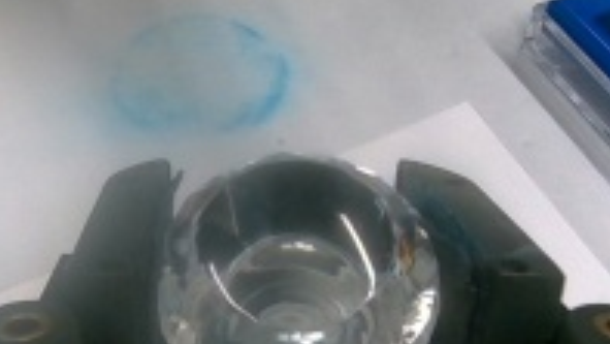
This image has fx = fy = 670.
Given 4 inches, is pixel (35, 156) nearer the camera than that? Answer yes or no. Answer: No.
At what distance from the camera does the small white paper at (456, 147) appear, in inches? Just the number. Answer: 6.8
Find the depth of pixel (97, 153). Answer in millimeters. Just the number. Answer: 168
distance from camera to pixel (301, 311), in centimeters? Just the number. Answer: 7.6
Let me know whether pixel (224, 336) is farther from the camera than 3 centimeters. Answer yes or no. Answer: Yes.
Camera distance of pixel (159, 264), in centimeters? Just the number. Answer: 8.0
